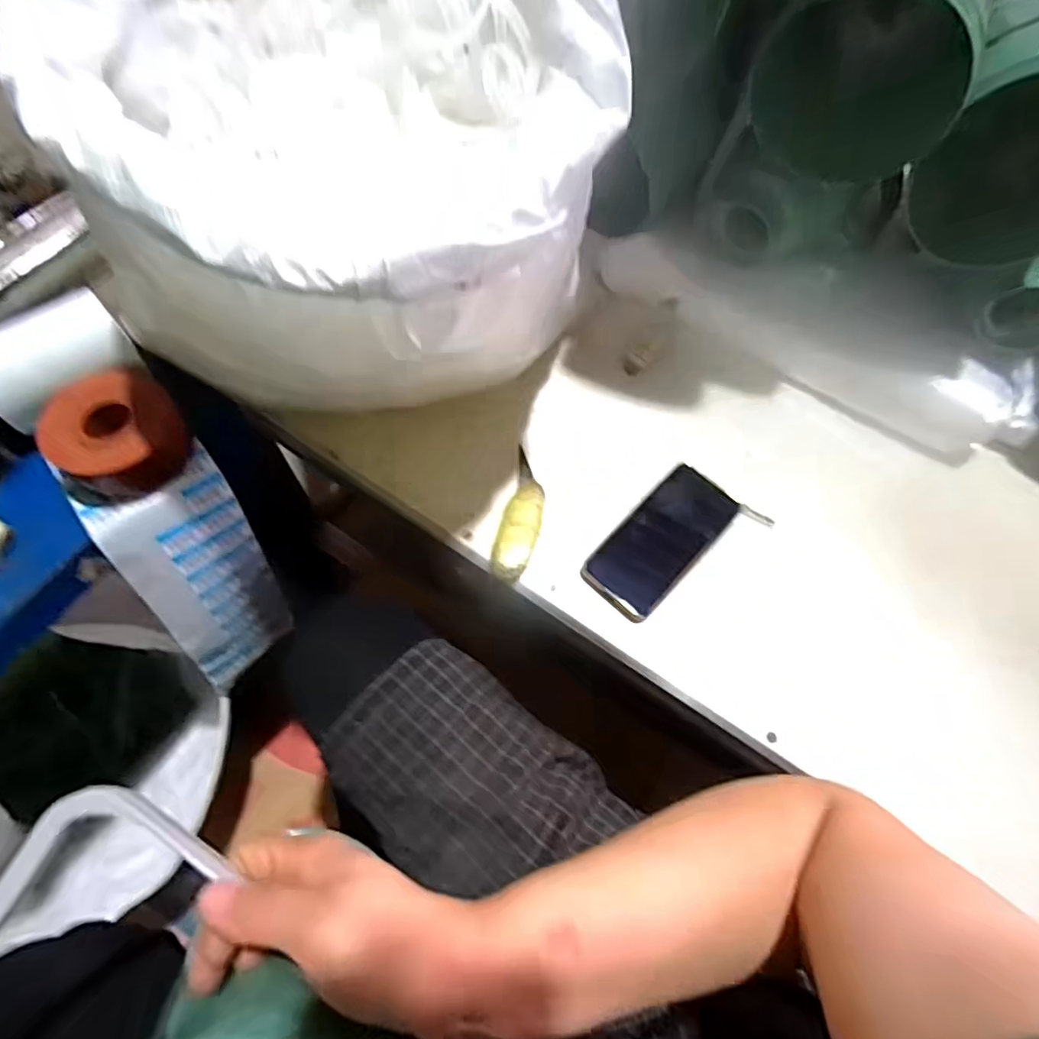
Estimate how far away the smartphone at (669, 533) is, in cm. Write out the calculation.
Opposite edges: (713, 482), (607, 601)
Physical size parallel to the image plane ≈ 15.3 cm
Size in pixels = √((713 - 607)² + (601 - 482)²) = 159 px
Focal length ≈ 590 px
Distance from the camera = focal length · physical size / size in pixels = 590 · 15.3 / 159 = 56.8 cm
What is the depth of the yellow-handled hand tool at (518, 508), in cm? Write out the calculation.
Opposite edges: (524, 450), (491, 571)
Physical size parallel to the image plane ≈ 12.1 cm
Size in pixels = √((524 - 491)² + (571 - 450)²) = 125 px
Distance from the camera = focal length · physical size / size in pixels = 590 · 12.1 / 125 = 57.1 cm
